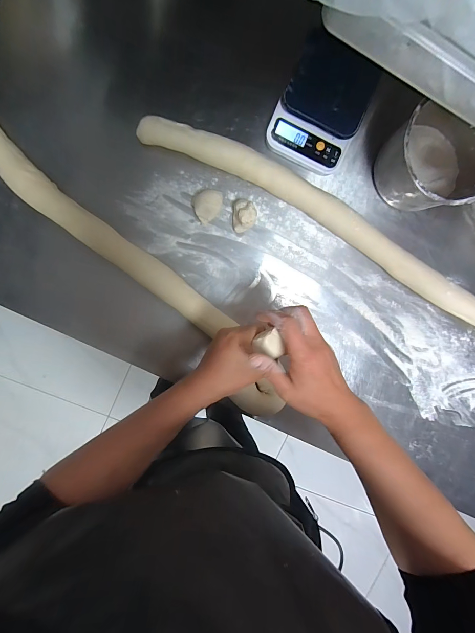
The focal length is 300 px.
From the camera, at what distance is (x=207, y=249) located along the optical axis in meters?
0.506

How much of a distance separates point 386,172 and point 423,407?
43.8cm

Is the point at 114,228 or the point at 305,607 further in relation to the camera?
the point at 114,228

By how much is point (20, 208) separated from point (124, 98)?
0.240 m

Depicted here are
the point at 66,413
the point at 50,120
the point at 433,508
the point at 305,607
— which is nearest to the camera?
the point at 305,607

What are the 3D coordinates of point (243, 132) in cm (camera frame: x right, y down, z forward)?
(1.0, -30.2, 48.6)

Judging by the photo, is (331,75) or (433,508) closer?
(433,508)

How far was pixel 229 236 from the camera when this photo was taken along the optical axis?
0.507m

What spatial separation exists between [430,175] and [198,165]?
40.0 centimetres

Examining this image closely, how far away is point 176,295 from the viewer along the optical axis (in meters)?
0.483

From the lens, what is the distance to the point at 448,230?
550 mm

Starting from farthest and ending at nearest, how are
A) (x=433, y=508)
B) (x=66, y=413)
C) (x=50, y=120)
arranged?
(x=66, y=413) → (x=50, y=120) → (x=433, y=508)

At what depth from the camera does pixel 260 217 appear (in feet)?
1.671

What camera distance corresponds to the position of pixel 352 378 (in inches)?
22.04

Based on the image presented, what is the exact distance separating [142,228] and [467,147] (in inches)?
21.48

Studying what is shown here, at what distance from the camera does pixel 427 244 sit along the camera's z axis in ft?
1.773

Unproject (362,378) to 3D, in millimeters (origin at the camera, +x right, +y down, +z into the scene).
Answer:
(236, 118, 560)

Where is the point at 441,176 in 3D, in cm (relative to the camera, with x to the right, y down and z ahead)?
(35.1, -24.1, 50.9)

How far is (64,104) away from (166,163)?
176mm

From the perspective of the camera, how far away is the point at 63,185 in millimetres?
462

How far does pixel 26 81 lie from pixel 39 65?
31mm

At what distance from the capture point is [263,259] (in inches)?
20.27

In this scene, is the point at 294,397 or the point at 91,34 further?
the point at 91,34
